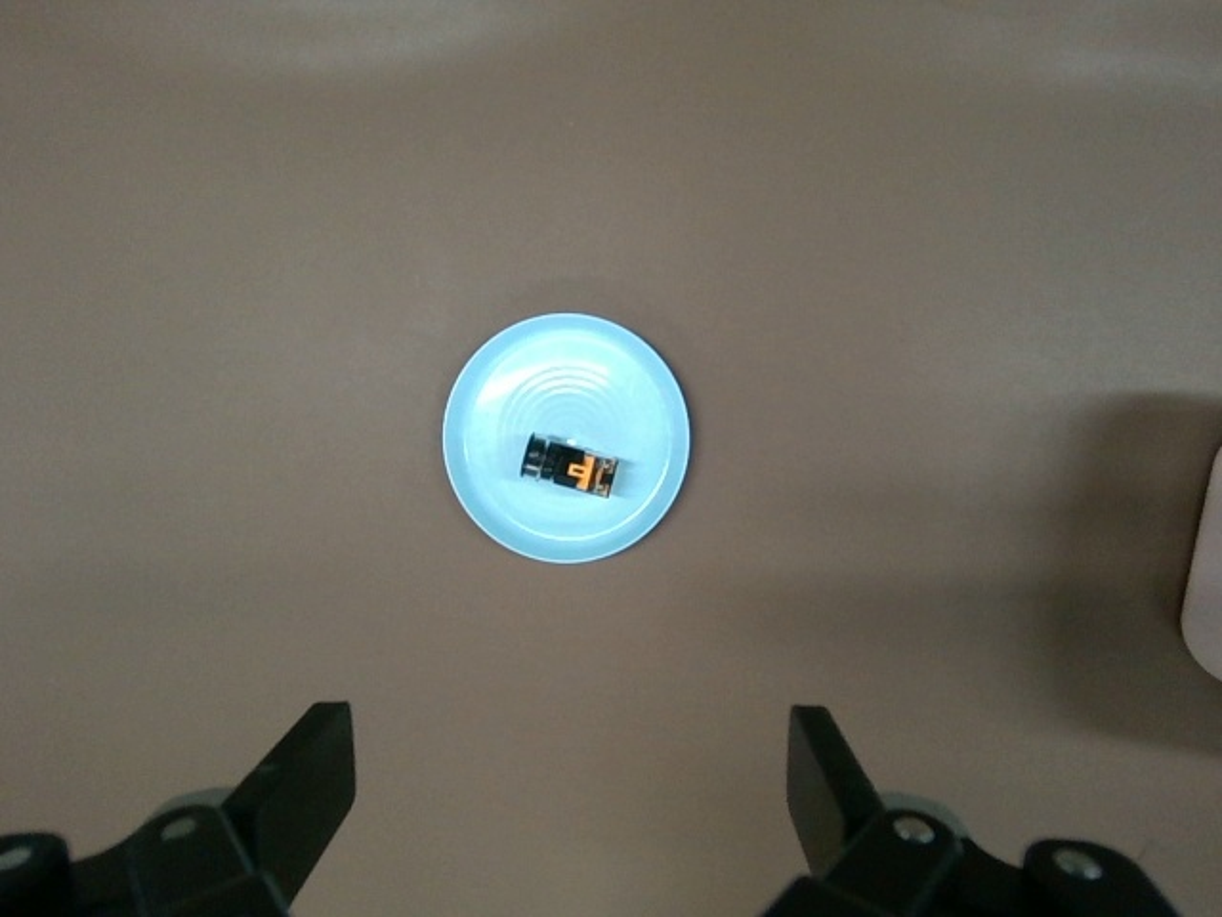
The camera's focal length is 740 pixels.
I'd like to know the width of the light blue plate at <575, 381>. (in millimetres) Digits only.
185
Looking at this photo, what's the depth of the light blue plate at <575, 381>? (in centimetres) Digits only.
56.0
